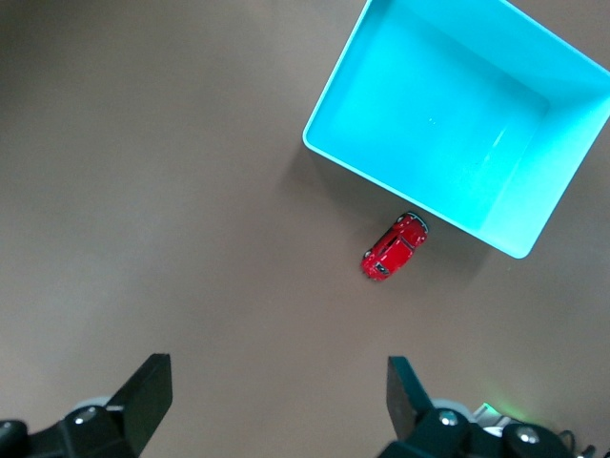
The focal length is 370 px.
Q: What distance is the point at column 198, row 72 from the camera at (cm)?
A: 41.7 cm
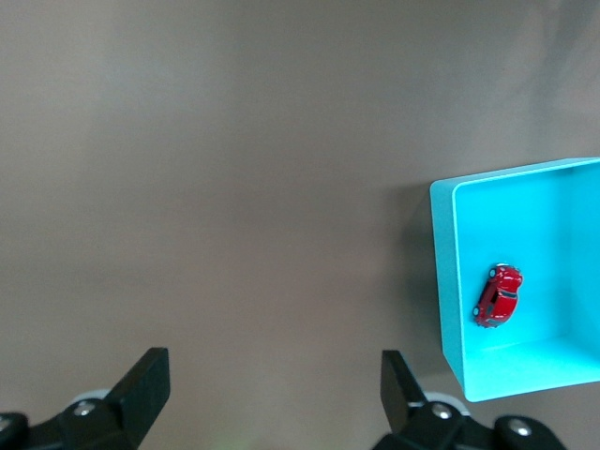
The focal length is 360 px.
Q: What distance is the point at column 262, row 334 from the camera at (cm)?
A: 58.7 cm
